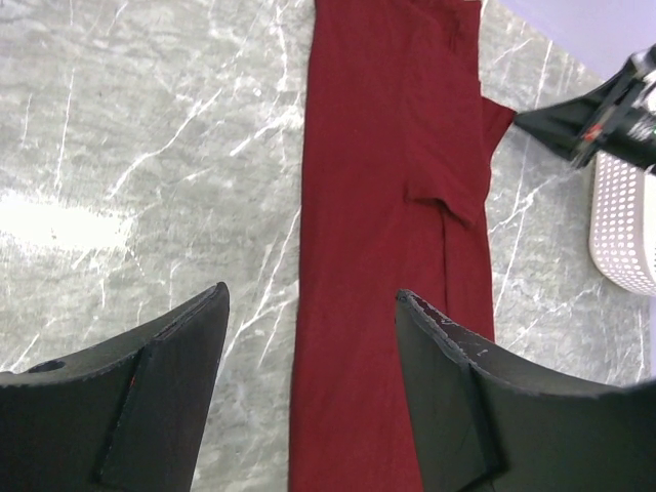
Q1. Does the red cloth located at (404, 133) lie closer than 0.2 meters to the tips of the claw?
A: Yes
B: No
A1. B

